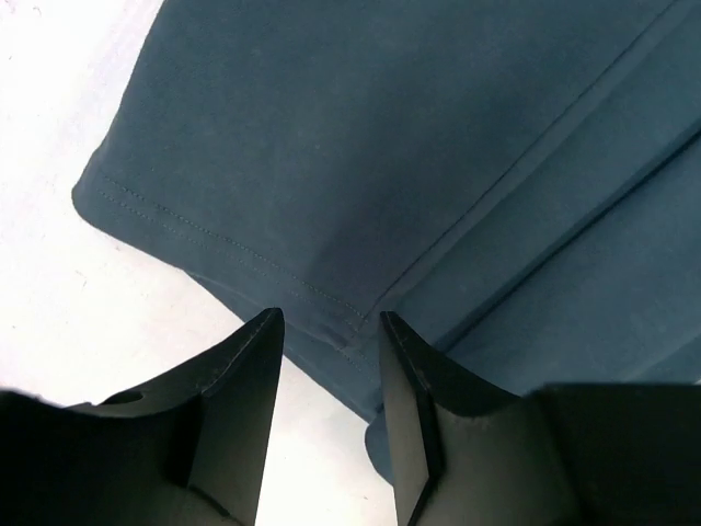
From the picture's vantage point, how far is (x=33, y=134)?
0.175 meters

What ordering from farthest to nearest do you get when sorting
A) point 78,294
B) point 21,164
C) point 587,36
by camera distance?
point 78,294
point 21,164
point 587,36

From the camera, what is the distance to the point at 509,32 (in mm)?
133

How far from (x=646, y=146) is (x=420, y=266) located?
0.087 meters

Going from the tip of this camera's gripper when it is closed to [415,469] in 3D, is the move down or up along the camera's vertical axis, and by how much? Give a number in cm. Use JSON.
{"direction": "down", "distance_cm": 2.3}

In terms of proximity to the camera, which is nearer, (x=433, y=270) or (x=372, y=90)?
(x=372, y=90)

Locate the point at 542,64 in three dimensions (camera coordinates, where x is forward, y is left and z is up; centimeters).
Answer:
(13.6, -6.3, 6.6)

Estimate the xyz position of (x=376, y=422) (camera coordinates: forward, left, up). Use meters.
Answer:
(0.196, -0.014, -0.070)

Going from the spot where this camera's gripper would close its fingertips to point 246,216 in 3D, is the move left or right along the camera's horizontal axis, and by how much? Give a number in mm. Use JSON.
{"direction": "left", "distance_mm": 34}

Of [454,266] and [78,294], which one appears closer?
[454,266]

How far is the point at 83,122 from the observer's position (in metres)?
0.170

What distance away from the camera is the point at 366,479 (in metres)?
0.226

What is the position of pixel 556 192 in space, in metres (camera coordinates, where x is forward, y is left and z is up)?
(0.152, -0.075, 0.028)

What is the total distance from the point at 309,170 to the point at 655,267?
0.125 metres

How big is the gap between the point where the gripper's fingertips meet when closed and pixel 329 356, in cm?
5.1

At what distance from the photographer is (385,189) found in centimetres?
15.9

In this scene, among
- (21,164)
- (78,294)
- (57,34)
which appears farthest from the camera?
(78,294)

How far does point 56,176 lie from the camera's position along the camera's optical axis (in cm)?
18.2

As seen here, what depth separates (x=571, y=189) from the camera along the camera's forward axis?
0.494ft

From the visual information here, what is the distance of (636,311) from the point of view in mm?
143

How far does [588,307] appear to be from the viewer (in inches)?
5.94

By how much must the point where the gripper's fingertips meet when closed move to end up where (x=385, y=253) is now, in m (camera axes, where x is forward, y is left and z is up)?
(0.020, -0.021, 0.023)

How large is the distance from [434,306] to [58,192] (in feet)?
0.554

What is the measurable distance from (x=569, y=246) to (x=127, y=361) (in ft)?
0.690

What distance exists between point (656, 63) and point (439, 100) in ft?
0.219

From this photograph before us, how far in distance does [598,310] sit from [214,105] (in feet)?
0.509

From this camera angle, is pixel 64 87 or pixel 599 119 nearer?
pixel 599 119
